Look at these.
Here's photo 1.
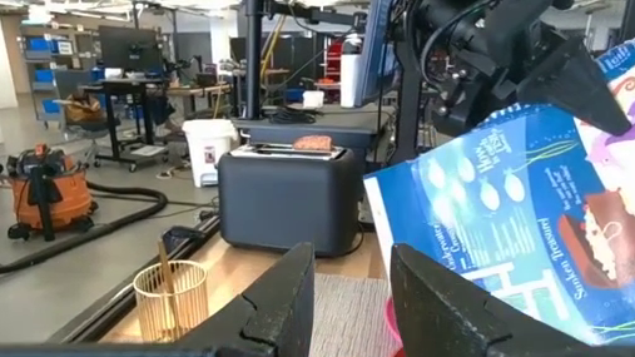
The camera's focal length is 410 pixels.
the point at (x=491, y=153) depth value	12.6 inches.
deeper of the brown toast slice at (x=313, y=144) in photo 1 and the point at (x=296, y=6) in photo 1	The point at (x=296, y=6) in photo 1.
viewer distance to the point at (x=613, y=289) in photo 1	10.4 inches.
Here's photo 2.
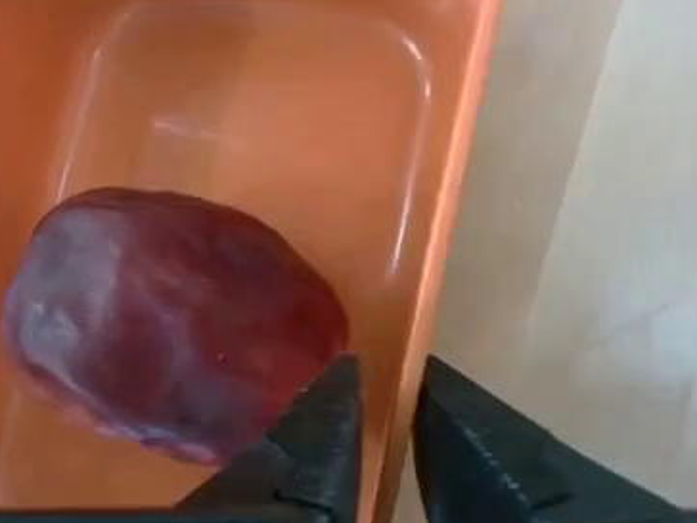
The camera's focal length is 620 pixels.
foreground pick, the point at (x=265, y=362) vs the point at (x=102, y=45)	The point at (x=265, y=362).
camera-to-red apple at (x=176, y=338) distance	4.7 inches.
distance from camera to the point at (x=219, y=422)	4.7 inches.
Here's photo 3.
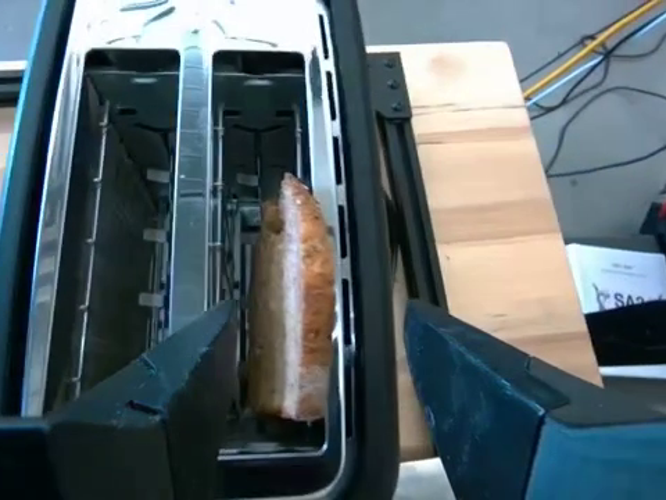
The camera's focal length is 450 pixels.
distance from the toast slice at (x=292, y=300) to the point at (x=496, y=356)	2.9 inches.
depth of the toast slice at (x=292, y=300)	5.6 inches.
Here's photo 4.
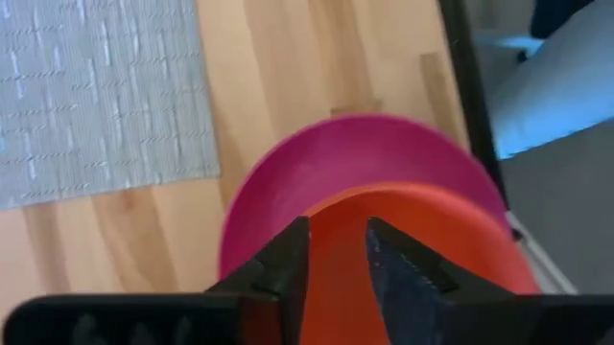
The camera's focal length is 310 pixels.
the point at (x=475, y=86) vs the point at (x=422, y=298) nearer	The point at (x=422, y=298).
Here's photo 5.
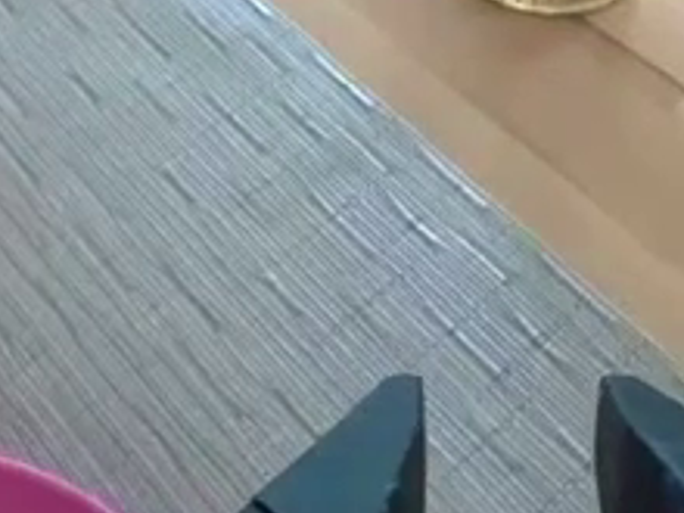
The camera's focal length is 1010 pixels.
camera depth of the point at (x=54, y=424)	11.7 inches.
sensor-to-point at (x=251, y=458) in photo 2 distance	2.6 inches.
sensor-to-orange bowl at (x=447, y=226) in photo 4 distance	8.5 inches.
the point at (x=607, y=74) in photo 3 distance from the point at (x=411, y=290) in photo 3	66.4 inches.
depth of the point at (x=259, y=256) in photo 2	5.2 inches.
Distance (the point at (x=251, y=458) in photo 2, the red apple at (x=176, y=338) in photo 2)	2.3 inches.
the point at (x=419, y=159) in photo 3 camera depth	14.6 inches.
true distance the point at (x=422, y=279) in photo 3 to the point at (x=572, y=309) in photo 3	4.9 inches.
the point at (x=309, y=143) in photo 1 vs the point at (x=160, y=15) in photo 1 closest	The point at (x=309, y=143) in photo 1.
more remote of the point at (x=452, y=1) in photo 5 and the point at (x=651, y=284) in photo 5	The point at (x=452, y=1) in photo 5.
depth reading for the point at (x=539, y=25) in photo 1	11.5 inches.
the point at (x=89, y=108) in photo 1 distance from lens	180.9 inches.
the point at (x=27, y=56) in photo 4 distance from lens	8.0 inches.
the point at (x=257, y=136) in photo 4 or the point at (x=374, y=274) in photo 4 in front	The point at (x=374, y=274) in photo 4.
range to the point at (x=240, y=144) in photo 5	13.4 inches.
